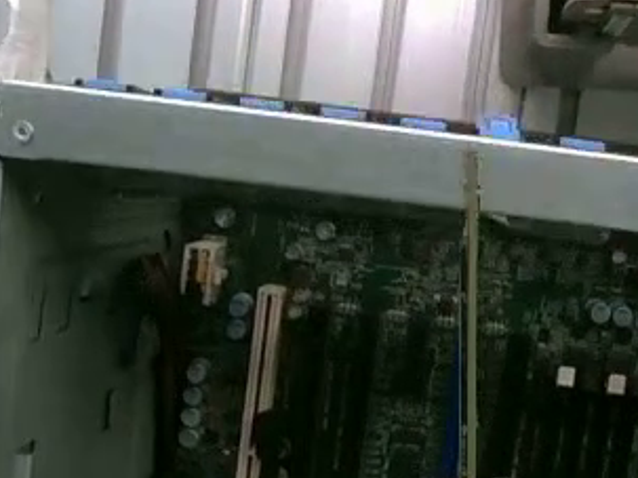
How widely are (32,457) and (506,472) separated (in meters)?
0.188

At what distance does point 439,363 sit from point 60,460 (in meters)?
0.151

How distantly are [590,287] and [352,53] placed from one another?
14.0cm

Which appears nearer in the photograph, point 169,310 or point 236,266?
point 169,310

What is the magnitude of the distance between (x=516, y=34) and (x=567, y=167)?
0.573 feet

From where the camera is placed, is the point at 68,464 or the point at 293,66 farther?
the point at 293,66

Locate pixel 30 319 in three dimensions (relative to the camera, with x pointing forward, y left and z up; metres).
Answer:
(0.233, 0.077, -0.022)

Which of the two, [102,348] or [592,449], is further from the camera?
[592,449]

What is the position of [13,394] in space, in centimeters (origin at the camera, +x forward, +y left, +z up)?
(22.9, 8.0, -4.1)

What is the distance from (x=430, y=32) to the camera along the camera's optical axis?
13.70 inches

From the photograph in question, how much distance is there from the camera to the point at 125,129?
19.6 cm

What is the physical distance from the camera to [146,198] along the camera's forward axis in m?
0.310

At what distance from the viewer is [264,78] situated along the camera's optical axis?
0.358 meters

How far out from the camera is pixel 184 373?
1.159 ft

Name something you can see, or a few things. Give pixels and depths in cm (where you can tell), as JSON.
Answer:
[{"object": "ram", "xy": [474, 363]}, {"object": "motherboard", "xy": [354, 363], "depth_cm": 34.5}]

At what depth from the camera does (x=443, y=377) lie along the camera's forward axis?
0.342 meters

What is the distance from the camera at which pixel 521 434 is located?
33.6 centimetres

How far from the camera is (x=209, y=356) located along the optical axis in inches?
13.96
